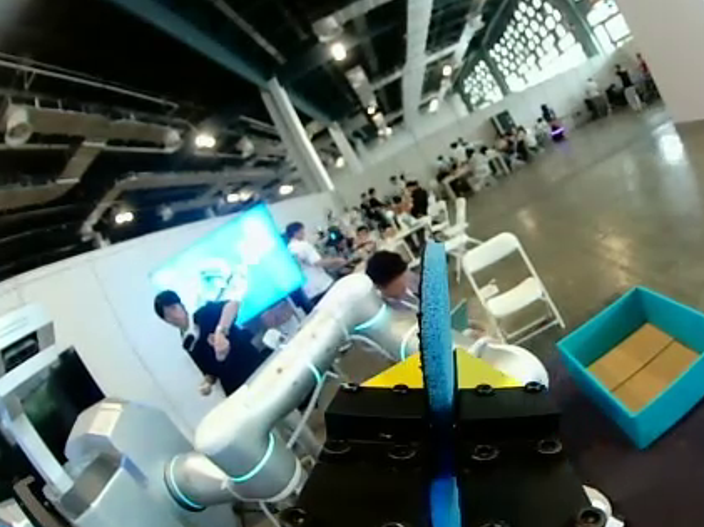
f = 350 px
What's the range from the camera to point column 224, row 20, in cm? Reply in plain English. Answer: The range from the camera to point column 224, row 20 is 465.6 centimeters.
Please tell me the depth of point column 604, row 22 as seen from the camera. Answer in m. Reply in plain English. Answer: Point column 604, row 22 lies at roughly 4.746 meters from the camera.
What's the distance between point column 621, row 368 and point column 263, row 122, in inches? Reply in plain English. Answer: The straight-line distance between point column 621, row 368 and point column 263, row 122 is 303.3 inches.
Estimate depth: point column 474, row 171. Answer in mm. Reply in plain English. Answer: From where the picture was taken, point column 474, row 171 is about 7263 millimeters away.
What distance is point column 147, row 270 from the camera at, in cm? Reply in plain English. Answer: The depth of point column 147, row 270 is 337.6 centimeters.
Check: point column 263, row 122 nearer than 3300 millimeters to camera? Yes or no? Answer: No
